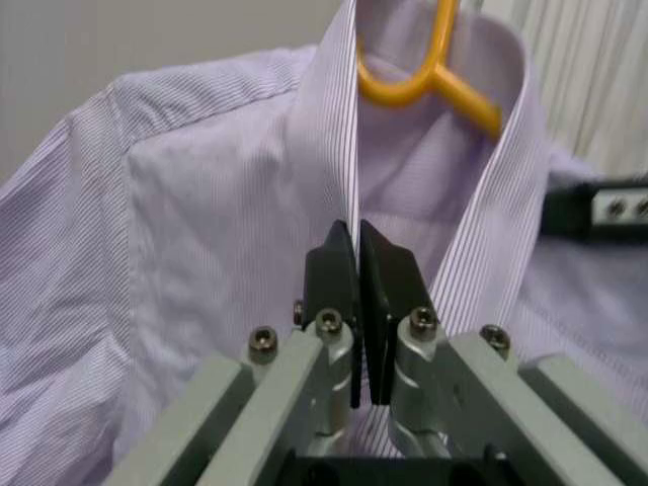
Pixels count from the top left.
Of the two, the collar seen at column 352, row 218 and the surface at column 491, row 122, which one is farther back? The surface at column 491, row 122.
